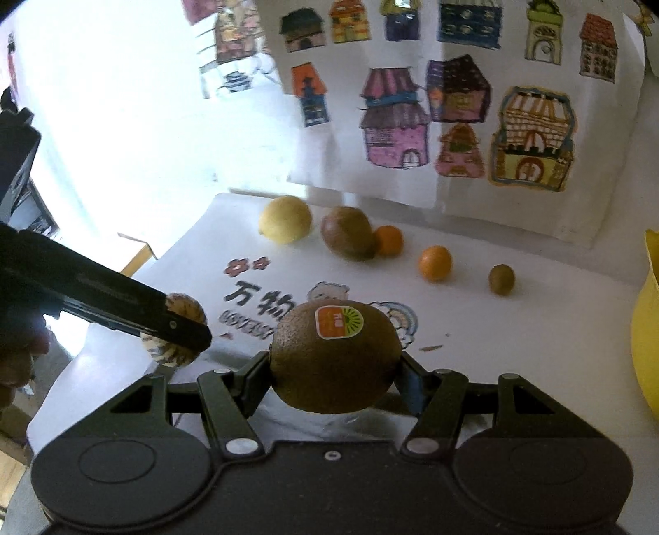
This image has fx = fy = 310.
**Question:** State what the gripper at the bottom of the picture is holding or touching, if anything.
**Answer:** A brown kiwi with a sticker

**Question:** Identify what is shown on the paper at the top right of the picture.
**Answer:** It shows colorful drawings of little houses and buildings.

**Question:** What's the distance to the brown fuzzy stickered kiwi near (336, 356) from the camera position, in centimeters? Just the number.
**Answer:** 11.5

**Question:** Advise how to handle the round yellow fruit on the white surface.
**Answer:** Grip it gently around its middle and lift it slowly so it doesn't bruise or roll away.

